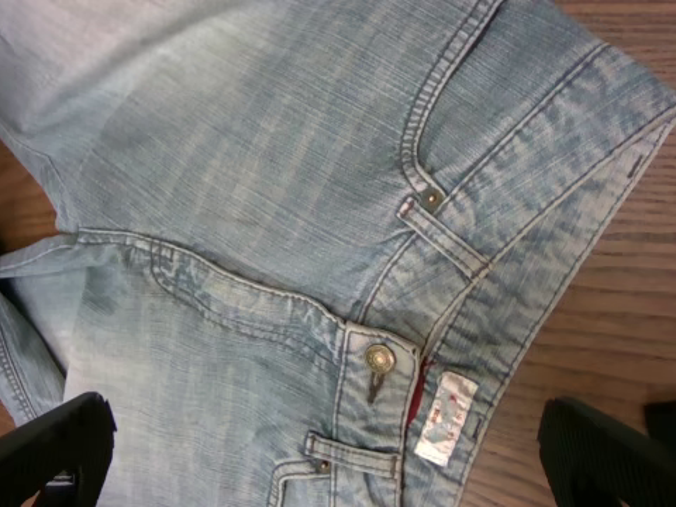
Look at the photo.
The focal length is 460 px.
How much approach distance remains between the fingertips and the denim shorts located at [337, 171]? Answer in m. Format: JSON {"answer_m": 0.186}
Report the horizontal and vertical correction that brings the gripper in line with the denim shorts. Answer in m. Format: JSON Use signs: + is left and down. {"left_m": -0.006, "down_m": -0.004}
